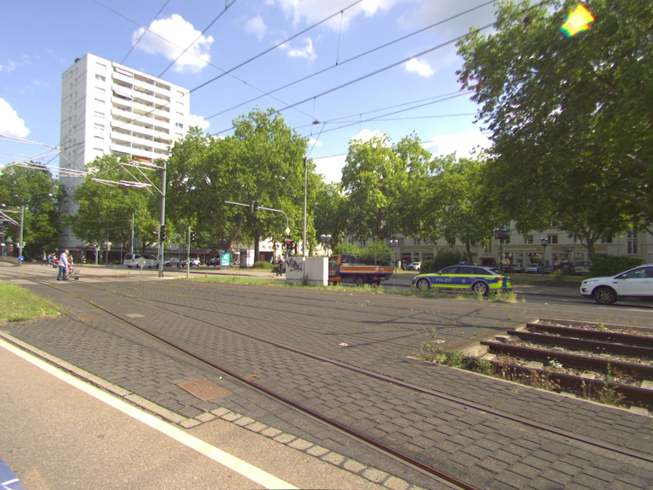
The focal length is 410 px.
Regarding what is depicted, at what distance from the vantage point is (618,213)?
36654 mm

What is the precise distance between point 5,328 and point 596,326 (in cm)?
1280

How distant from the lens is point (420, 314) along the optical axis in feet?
35.6

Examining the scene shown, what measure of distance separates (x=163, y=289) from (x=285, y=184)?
122 feet

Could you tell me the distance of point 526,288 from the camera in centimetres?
2605

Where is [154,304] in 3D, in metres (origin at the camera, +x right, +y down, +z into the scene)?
(-5.31, 1.76, 12.23)

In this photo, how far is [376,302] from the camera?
14104 millimetres

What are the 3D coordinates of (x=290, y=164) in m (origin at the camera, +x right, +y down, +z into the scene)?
(-4.76, -10.26, 53.11)

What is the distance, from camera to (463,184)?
56.5 metres

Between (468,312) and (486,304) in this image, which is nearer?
(468,312)

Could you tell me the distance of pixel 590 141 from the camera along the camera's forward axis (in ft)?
85.6

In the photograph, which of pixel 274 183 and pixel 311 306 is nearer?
pixel 311 306

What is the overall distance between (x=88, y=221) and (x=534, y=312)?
262ft

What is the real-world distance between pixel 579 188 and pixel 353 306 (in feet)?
79.7

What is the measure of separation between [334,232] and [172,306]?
62.9 metres

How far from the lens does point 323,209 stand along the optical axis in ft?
243

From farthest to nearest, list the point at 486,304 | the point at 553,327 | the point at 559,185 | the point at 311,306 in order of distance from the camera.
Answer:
1. the point at 559,185
2. the point at 486,304
3. the point at 311,306
4. the point at 553,327

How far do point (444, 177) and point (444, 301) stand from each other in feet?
148

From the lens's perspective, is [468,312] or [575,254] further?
[575,254]

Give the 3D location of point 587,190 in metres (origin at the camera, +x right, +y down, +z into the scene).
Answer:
(18.10, -3.68, 29.61)

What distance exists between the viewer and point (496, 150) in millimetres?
26825

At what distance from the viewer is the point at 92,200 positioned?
71.8 meters

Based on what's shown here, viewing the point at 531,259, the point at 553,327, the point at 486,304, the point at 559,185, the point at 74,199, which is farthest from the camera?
the point at 531,259
